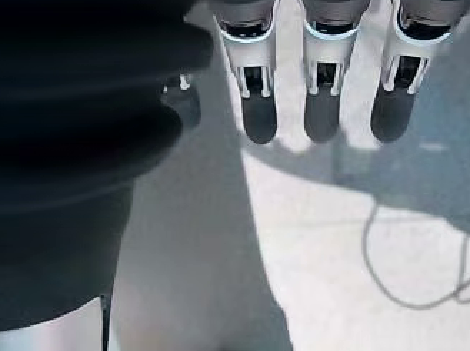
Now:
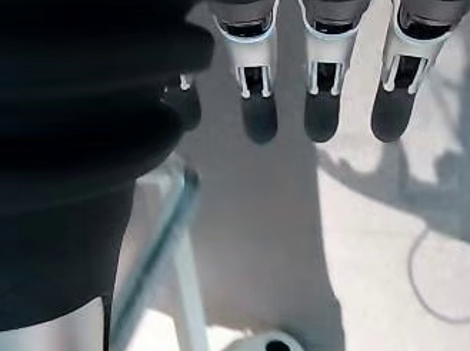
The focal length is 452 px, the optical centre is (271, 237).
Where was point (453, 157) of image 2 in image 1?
hidden
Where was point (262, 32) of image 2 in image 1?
on the gripper
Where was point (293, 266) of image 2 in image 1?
[226, 274]
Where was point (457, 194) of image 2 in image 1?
[401, 167]
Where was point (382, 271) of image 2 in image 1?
[326, 266]
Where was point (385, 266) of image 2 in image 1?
[329, 259]
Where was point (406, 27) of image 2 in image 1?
on the gripper
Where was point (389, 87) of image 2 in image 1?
on the gripper
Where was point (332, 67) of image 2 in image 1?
on the gripper
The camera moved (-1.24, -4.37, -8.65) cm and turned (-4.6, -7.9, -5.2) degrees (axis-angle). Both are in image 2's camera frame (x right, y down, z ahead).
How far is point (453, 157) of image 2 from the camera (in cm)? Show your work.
In image 1: hidden, so can't triangulate
Depth ≈ 51.3 cm
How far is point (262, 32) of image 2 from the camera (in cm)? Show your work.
In image 1: it moves with the camera, so can't triangulate
Depth ≈ 14.7 cm
